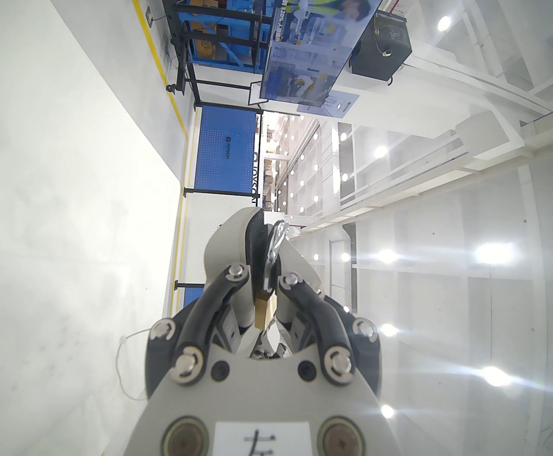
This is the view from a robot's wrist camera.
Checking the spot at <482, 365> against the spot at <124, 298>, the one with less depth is the spot at <124, 298>.
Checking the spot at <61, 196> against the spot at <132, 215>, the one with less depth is the spot at <61, 196>.
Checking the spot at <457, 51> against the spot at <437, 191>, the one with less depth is the spot at <457, 51>.
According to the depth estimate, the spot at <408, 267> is 5.02 m from the camera.
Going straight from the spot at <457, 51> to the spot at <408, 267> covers 4.46 m.
